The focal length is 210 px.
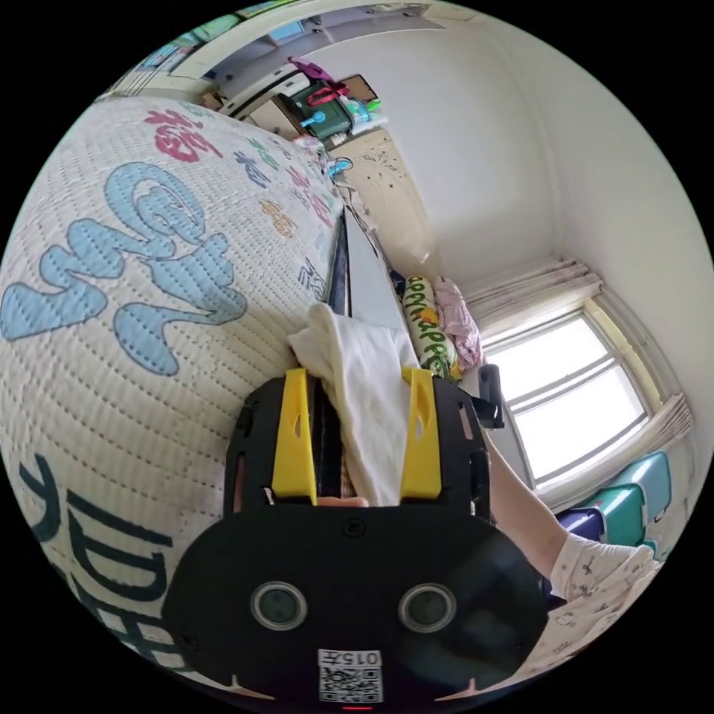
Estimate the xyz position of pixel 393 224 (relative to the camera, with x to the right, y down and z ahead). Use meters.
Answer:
(0.366, -1.479, 1.926)

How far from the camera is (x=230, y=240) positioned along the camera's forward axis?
16.1cm

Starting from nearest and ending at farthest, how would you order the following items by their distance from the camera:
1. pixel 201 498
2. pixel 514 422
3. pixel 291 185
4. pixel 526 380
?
pixel 201 498 → pixel 291 185 → pixel 514 422 → pixel 526 380

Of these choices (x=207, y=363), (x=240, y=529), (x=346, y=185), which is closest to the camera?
(x=240, y=529)

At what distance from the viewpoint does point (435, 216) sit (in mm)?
1881

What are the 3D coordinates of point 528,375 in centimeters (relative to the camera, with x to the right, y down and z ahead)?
(186.2, 13.4, 184.3)

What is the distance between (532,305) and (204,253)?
8.952 feet

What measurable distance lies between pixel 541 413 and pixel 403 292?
190.6 centimetres

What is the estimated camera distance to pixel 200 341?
114 mm

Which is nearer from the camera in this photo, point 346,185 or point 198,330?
point 198,330

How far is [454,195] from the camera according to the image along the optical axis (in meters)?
1.682

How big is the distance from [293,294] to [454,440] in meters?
0.230

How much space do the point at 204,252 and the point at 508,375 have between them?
8.501 feet

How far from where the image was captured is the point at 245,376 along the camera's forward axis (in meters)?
0.141

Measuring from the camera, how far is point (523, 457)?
51.19 inches

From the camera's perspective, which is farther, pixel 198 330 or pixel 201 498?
pixel 198 330

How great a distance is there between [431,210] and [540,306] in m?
1.615

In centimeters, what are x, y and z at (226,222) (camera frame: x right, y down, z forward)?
(-13.7, -14.5, 16.0)

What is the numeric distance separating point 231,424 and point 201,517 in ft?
0.197

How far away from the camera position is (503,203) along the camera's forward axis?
1.655 meters

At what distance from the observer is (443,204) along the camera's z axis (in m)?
1.770

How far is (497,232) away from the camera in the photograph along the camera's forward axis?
195.7 cm
